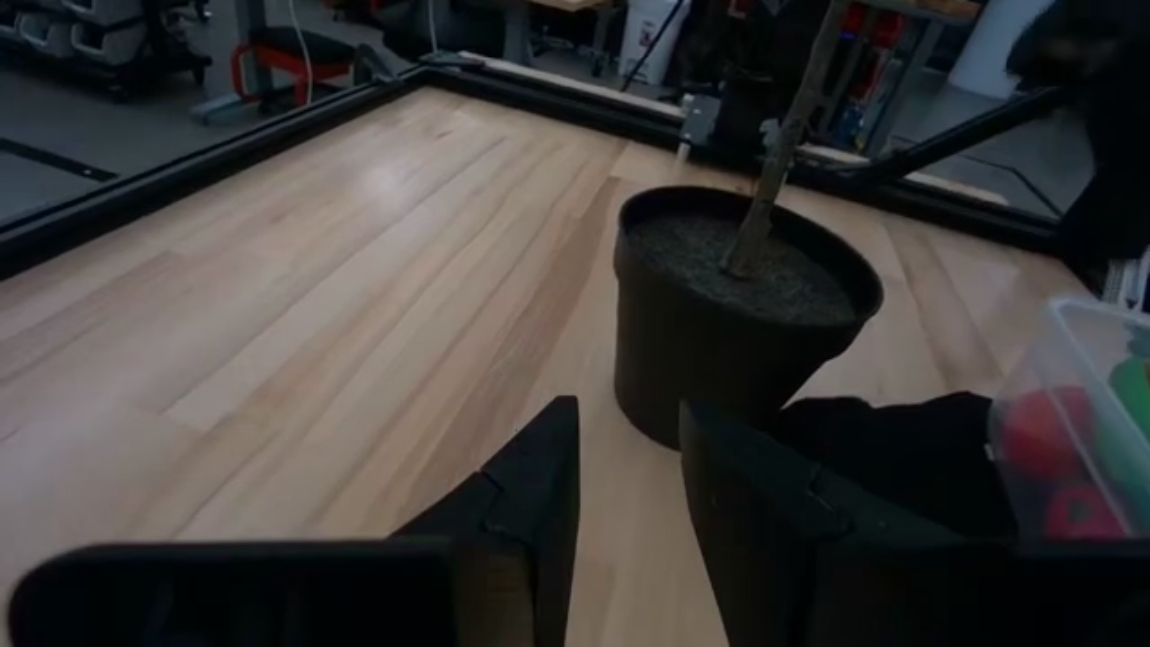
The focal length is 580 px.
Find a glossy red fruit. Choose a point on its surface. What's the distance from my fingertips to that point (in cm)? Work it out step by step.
Where the fingertips would meet: at (633, 430), depth ~ 11.0 cm
Glossy red fruit: at (1039, 450), depth ~ 27.8 cm
Forward = object depth - fingertip depth = 27.8 - 11.0 = 16.8 cm
Right of the fingertips ~ 21.2 cm
Down from the fingertips ~ 4.0 cm
Total distance = sqrt(forward**2 + right**2 + down**2) = sqrt(16.8**2 + 21.2**2 + 4.0**2) = 27.3 cm
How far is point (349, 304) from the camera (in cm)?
33.7
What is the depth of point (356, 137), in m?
0.531
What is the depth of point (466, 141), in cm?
57.1
